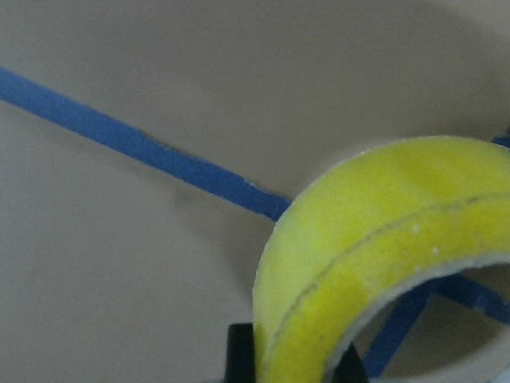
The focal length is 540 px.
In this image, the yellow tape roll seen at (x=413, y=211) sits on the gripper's right.
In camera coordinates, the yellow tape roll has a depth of 122 mm.
